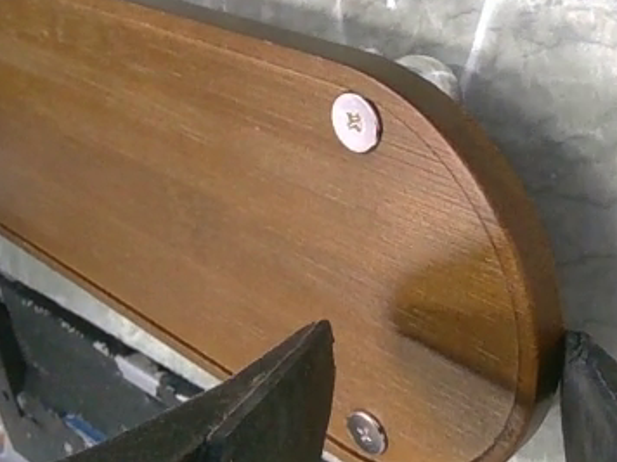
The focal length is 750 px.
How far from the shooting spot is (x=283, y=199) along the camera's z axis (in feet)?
0.549

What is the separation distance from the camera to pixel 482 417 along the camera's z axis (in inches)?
5.68

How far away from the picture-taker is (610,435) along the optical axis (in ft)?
0.276

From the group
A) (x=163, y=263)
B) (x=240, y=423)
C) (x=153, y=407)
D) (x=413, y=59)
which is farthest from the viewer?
(x=153, y=407)

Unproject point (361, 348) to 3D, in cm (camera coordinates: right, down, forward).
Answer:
(1.2, 2.6, 16.7)

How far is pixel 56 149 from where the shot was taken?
0.240m

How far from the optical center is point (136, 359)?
332mm

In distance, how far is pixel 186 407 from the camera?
105mm

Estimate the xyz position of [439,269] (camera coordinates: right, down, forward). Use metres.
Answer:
(0.024, 0.007, 0.139)

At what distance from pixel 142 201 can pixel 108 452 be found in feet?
0.421

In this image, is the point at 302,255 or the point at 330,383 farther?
the point at 302,255

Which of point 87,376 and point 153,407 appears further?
point 87,376

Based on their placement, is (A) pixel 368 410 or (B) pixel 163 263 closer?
(A) pixel 368 410

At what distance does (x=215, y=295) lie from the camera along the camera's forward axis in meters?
0.206

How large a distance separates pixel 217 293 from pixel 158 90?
54 mm

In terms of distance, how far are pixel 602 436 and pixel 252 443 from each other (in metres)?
0.044

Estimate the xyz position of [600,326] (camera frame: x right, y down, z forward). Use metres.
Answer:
(0.061, 0.020, 0.150)

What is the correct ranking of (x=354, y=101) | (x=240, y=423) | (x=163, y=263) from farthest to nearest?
(x=163, y=263), (x=354, y=101), (x=240, y=423)

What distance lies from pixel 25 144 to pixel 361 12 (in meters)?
0.131

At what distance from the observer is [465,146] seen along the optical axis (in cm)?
12.8

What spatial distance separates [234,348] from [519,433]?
93 mm

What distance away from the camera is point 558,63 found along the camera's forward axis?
13.7 centimetres

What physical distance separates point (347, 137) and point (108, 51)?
0.079 metres
